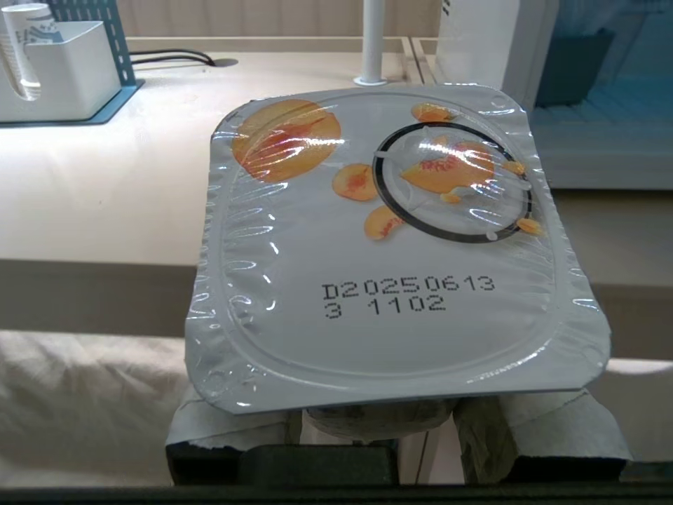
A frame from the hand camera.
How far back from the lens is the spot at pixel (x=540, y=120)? Somewhere near 18.5 in.
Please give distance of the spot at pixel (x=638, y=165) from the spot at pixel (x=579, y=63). About 5.0 in, straight-line.
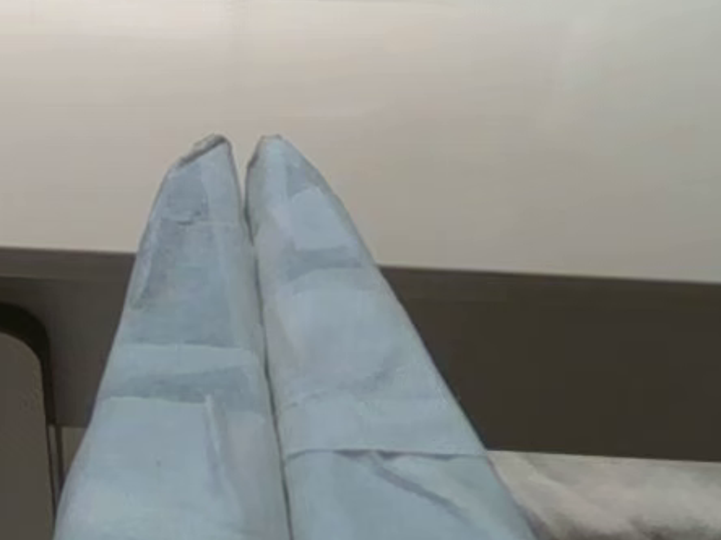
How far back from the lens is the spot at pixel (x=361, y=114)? Somewhere near 17.7 in.
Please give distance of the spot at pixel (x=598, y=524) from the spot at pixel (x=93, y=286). About 17.1 in, straight-line.
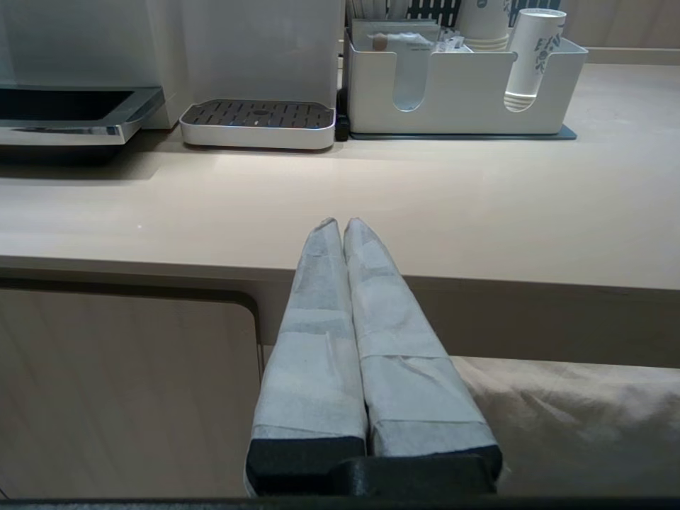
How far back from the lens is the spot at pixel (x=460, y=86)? Somewhere near 22.1 in.
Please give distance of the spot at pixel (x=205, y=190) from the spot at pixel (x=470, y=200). About 10.5 in, straight-line.
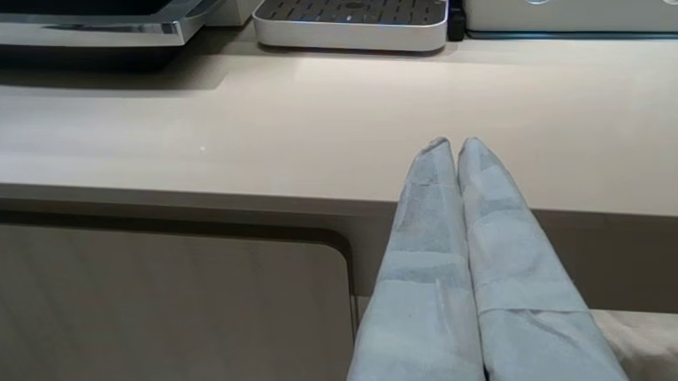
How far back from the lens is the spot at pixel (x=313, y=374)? Somewhere near 19.4 in.
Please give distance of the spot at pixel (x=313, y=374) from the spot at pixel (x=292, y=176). About 7.6 in, straight-line.
